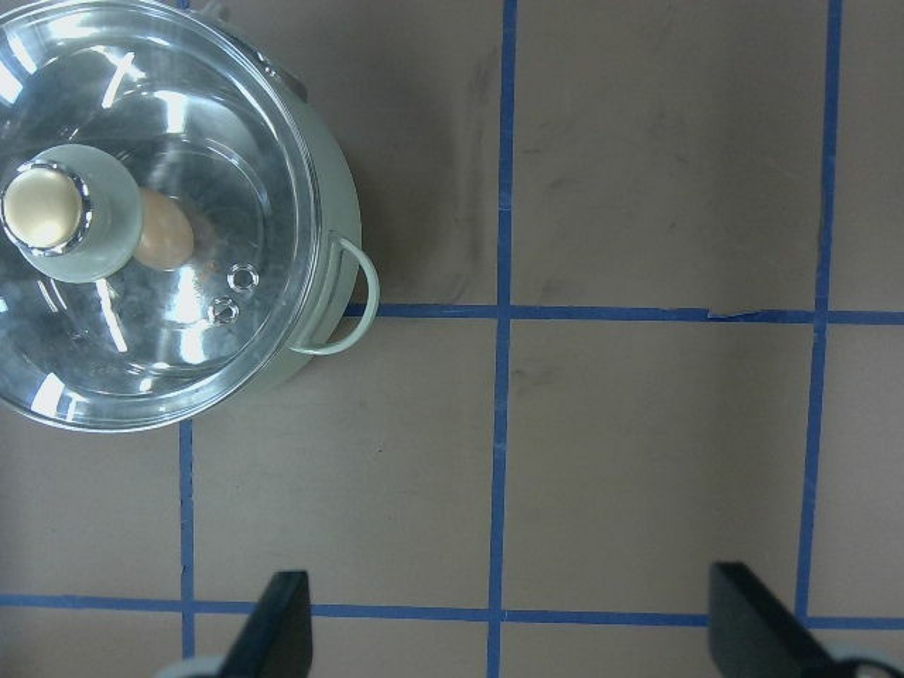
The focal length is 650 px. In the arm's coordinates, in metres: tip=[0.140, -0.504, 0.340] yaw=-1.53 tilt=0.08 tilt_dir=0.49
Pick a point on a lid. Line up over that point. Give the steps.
Lid: at (212, 184)
Spot straight below the gripper: (487, 404)
Offset right in the image ≈ -0.187 m
Offset up in the image ≈ 0.162 m
Image right, in the arm's axes = (cos(yaw), sin(yaw)) = (cos(-1.53), sin(-1.53)) = (0.041, -0.999)
Image up, in the arm's axes = (-sin(yaw), cos(yaw)) = (0.999, 0.041)
Move = offset right · image right + offset up · image up = -0.187 · (0.041, -0.999) + 0.162 · (0.999, 0.041) = (0.154, 0.193) m
New position = tip + move = (0.140, -0.504) + (0.154, 0.193) = (0.294, -0.311) m
Length of the move = √(0.154² + 0.193²) = 0.247 m
Lined up already (within 0.02 m)? 0.247 ≥ 0.02, so no
